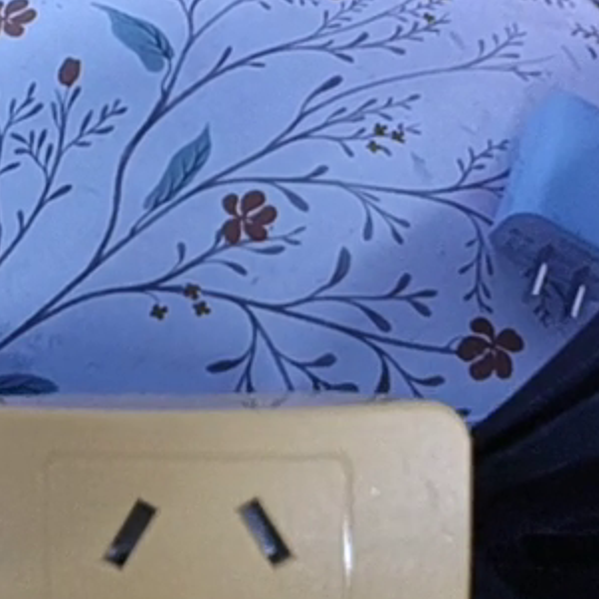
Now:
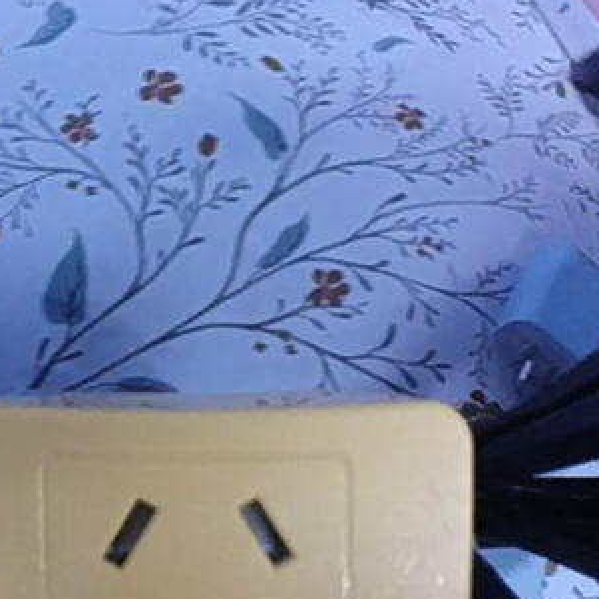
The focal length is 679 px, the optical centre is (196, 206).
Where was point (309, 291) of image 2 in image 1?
[219, 226]
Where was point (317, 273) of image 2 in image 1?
[228, 201]
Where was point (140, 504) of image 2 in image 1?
moved
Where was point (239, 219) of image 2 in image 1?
[116, 153]
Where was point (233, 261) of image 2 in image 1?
[113, 207]
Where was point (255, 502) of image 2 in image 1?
moved
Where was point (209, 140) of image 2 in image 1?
[71, 65]
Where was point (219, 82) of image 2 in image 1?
out of view
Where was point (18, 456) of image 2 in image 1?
moved
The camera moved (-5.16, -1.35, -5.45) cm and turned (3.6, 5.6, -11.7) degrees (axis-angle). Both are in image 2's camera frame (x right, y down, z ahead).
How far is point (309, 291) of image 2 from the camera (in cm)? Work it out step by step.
Same point in image 1: (219, 226)
Lens distortion: small
Corrected for the turn = (219, 226) rotated by (-3.6, -5.6, 11.7) degrees = (144, 266)
Parallax in x = 144 - 309 = -165 px
Pixels from centre = 144 - 196 = -52 px
Depth = (focal length × move right - pixels from centre × move ahead) / parallax = (679 × (-5.16) - (-52) × (-5.45)) / (-165) = (-3503.64 - 283.4) / (-165) = -3787.04 / (-165) = 23.0 cm
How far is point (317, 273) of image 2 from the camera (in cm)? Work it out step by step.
Same point in image 1: (228, 201)
Lens distortion: small
Corrected for the turn = (228, 201) rotated by (-3.6, -5.6, 11.7) degrees = (158, 243)
Parallax in x = 158 - 317 = -159 px
Pixels from centre = 158 - 196 = -38 px
Depth = (focal length × move right - pixels from centre × move ahead) / parallax = (679 × (-5.16) - (-38) × (-5.45)) / (-159) = (-3503.64 - 207.1) / (-159) = -3710.74 / (-159) = 23.3 cm
